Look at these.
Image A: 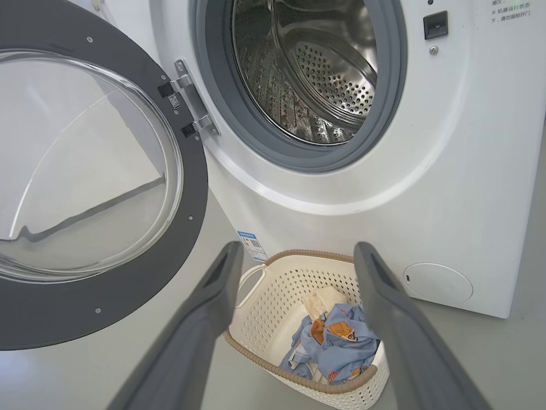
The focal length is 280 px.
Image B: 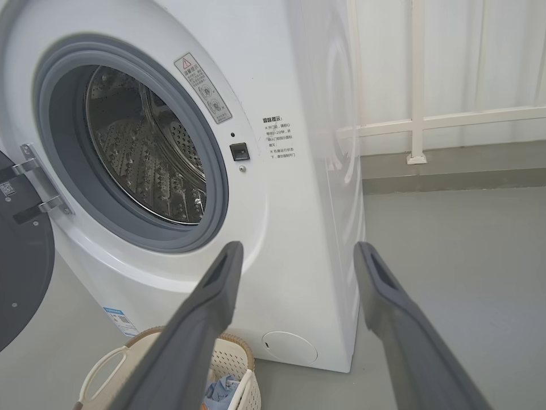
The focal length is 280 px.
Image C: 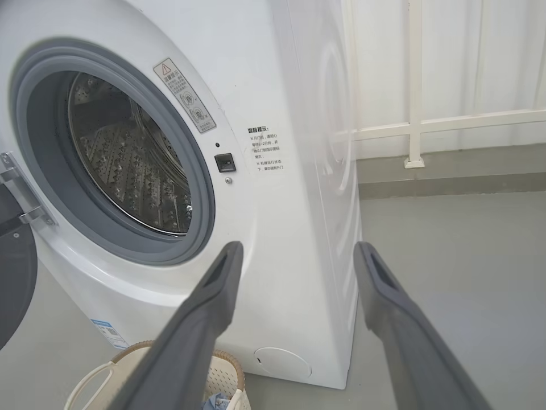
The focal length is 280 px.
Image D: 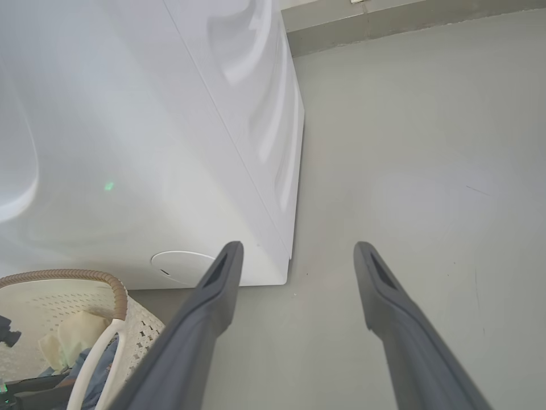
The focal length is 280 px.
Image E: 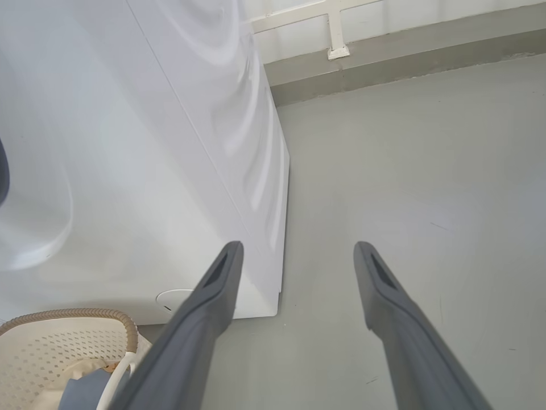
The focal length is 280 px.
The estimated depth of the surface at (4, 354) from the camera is 376 millimeters.
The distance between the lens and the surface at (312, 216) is 536 millimeters.
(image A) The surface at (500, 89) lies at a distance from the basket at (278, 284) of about 438 millimeters.
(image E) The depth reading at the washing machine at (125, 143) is 188 millimeters.
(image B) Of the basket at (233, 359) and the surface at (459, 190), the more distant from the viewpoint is the surface at (459, 190).
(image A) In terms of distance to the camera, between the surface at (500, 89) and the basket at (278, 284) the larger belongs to the basket at (278, 284).
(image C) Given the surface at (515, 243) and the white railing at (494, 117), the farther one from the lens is the white railing at (494, 117).
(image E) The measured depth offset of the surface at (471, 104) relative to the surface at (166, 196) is 403 millimeters.
